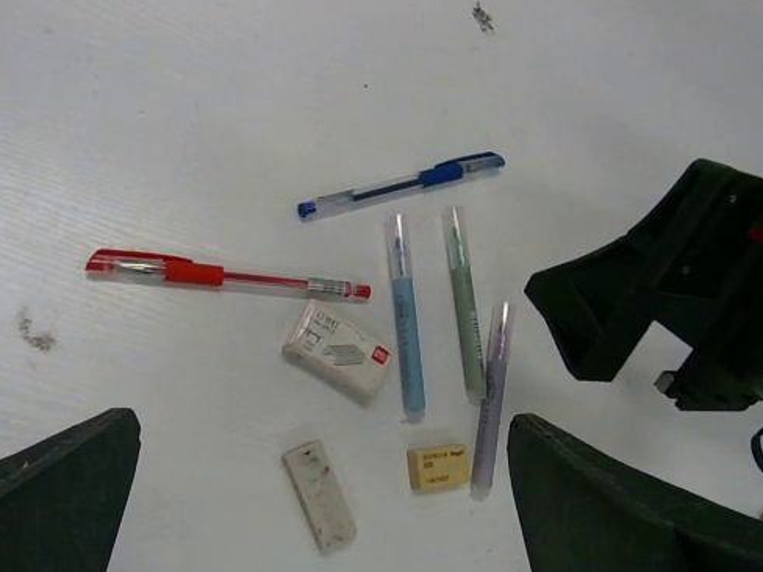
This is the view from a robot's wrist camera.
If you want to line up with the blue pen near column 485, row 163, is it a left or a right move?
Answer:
right
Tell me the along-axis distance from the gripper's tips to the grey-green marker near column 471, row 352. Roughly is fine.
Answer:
151 mm forward.
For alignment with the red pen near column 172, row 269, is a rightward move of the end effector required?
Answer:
nope
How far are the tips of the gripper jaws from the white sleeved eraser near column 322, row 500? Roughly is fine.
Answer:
Around 172 mm, I'd say.
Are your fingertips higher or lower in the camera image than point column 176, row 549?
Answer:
The fingertips are higher in the camera image.
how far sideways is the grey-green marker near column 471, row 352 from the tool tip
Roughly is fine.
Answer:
Looks like 81 mm right.
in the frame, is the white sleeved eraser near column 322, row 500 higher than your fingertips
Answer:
Nope.
